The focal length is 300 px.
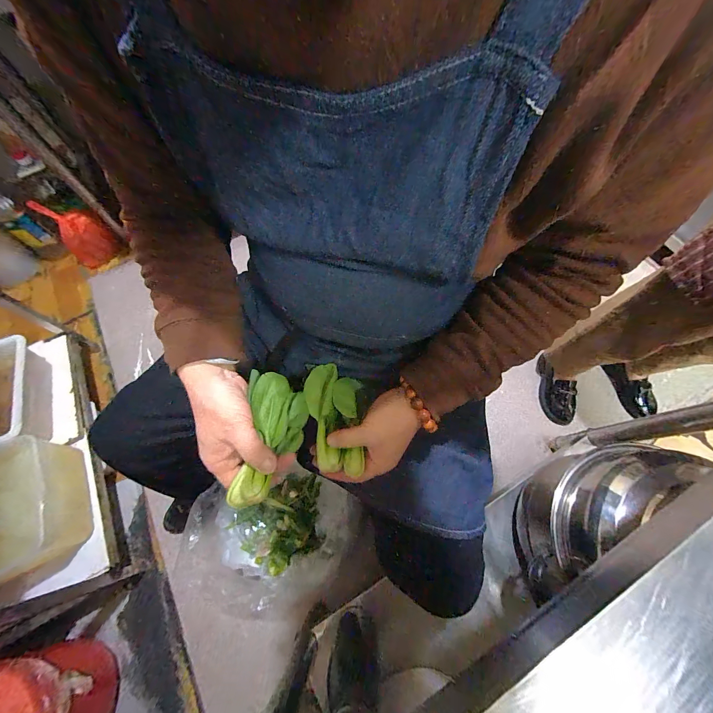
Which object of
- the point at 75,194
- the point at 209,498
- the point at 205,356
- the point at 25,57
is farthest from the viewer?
the point at 75,194

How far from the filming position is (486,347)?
13.15 inches

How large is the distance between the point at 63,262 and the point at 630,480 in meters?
2.125

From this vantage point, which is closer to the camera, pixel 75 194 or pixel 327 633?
pixel 327 633

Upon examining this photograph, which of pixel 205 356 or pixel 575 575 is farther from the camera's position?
pixel 575 575

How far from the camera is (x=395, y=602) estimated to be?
0.712 meters

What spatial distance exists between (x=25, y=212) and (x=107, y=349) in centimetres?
72.0

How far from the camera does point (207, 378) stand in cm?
32.9

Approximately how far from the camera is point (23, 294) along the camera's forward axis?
1.212 metres

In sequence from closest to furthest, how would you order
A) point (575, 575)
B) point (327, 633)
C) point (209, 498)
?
point (575, 575) < point (327, 633) < point (209, 498)

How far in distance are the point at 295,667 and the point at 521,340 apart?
0.774m

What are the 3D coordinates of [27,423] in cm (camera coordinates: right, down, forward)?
(-84.3, 17.3, 77.7)

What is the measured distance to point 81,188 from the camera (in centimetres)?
121.2

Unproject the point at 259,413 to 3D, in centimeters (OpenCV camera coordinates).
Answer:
(-11.2, 6.6, 35.1)

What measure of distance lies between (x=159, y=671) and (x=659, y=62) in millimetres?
1264

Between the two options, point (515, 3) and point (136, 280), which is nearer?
point (515, 3)

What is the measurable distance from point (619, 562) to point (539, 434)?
610 mm

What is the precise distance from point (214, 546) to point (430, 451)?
631 mm

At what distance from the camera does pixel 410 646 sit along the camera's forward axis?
650 millimetres

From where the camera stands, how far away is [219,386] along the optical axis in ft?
1.083

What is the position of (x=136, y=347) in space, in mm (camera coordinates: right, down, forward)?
(-829, -34, 1142)

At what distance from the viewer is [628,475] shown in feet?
1.586

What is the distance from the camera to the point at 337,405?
40.1 centimetres
